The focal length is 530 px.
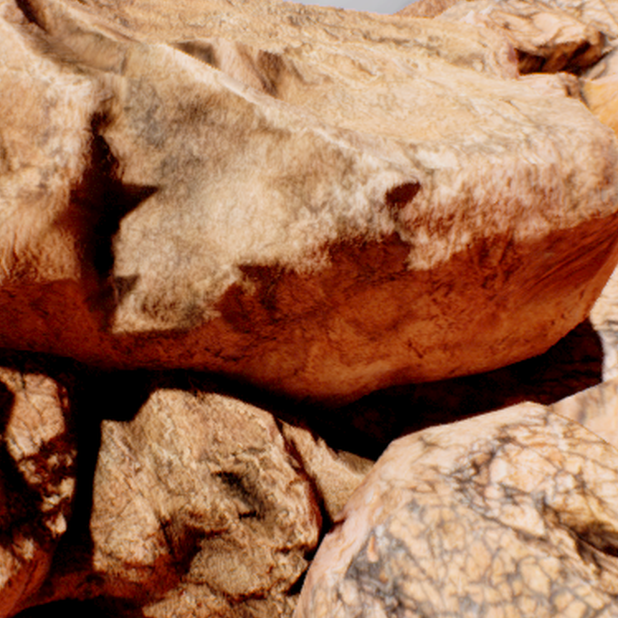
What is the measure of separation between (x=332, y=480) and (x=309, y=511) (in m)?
1.16

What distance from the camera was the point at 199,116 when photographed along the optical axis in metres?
6.19

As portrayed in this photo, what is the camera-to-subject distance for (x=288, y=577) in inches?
325

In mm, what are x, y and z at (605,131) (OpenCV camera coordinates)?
(3340, -2063, 6417)

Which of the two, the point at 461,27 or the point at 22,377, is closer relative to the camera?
the point at 22,377

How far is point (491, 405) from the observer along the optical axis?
356 inches

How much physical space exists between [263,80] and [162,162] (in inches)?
82.8

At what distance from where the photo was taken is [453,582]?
6787 mm

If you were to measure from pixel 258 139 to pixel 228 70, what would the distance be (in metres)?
1.93

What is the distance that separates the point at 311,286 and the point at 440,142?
7.15 ft

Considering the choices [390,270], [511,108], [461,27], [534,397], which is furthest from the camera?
[461,27]

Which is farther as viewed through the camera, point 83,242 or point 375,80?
point 375,80

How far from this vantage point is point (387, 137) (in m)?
6.06

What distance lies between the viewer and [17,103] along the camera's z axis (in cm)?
604

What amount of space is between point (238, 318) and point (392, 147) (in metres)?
2.84

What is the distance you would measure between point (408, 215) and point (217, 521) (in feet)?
17.7

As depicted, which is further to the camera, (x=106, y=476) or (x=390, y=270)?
(x=106, y=476)

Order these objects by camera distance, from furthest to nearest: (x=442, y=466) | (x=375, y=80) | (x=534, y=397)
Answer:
(x=534, y=397), (x=375, y=80), (x=442, y=466)

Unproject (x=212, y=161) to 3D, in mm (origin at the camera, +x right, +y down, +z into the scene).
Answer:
(-1203, -1819, 6252)

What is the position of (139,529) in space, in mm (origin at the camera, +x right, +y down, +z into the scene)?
(-2582, 3288, 7908)

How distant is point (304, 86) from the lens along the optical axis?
25.9 feet

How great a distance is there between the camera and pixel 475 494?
7199 mm

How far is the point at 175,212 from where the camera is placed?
6.59 m
